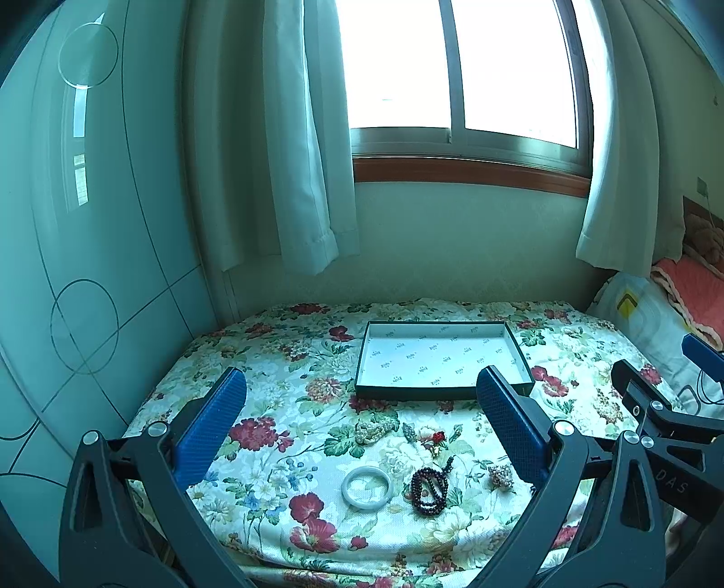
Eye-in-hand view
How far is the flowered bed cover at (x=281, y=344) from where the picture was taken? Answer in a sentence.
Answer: The distance between the lens and the flowered bed cover at (x=281, y=344) is 637 mm.
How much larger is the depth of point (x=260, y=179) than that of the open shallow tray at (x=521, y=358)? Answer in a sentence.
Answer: The range offset of point (x=260, y=179) beyond the open shallow tray at (x=521, y=358) is 186 mm.
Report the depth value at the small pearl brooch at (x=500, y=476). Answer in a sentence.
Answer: The depth of the small pearl brooch at (x=500, y=476) is 286 mm.
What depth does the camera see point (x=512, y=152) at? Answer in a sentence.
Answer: The distance between the camera and point (x=512, y=152) comes out to 741 mm.
